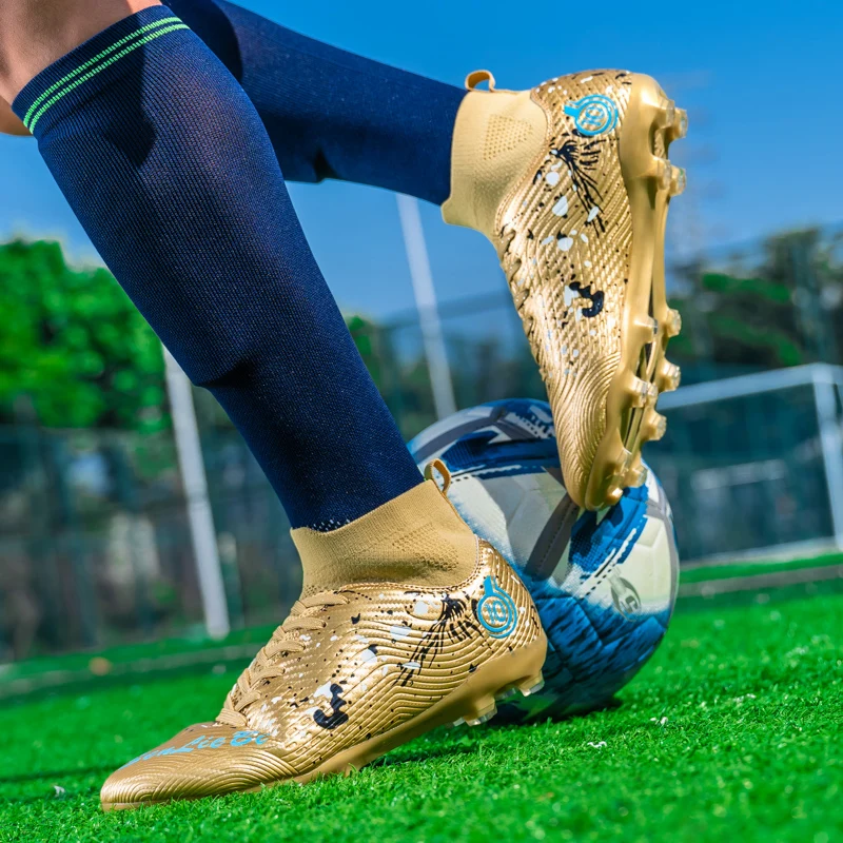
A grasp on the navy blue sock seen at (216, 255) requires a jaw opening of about 10 centimetres.
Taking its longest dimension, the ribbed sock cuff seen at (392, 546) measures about 10 centimetres.
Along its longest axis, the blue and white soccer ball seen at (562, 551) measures 22 centimetres.
